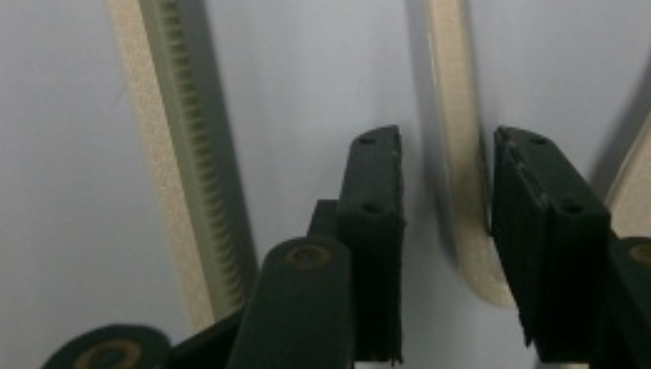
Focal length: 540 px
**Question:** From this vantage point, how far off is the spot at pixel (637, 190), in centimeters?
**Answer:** About 9.3 centimeters

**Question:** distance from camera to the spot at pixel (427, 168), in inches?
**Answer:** About 3.8 inches

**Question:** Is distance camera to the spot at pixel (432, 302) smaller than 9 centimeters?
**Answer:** Nope

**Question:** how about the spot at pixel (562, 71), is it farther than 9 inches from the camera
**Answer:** Nope

